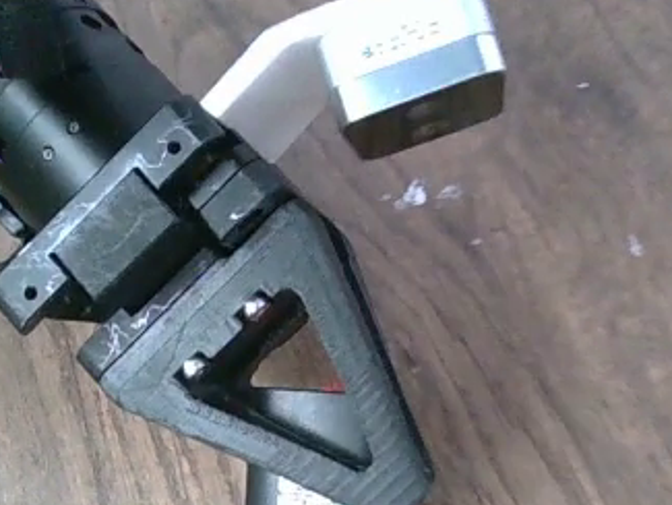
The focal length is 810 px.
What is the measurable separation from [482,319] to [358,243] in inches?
2.27

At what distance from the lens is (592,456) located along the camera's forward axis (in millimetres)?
262

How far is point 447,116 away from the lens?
0.205 m

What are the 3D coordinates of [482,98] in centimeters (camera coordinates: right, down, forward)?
(3.6, -3.7, 20.1)

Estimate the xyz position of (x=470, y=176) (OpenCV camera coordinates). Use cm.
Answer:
(5.4, -3.0, 32.7)

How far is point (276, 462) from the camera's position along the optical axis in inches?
7.51

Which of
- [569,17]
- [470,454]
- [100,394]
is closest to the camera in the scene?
[470,454]

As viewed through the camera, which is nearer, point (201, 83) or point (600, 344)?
point (600, 344)

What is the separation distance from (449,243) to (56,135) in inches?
6.31

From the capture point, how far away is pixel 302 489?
0.199 metres

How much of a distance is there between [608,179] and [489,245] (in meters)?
0.057

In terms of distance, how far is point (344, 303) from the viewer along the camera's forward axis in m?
0.192

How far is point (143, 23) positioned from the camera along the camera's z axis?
39.3cm

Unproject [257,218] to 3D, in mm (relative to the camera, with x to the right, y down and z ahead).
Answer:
(-18, -8, 191)

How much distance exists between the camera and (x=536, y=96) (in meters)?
0.345

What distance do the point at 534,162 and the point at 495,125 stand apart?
24 millimetres

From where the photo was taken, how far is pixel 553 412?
0.272 meters

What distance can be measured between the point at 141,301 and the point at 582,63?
23.8cm

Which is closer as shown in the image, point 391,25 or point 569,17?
point 391,25

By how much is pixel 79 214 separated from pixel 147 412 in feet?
0.159

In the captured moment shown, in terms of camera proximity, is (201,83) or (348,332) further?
(201,83)

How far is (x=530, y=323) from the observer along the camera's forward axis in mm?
290

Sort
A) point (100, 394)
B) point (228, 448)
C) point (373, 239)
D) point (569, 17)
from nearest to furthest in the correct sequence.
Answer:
point (228, 448), point (100, 394), point (373, 239), point (569, 17)
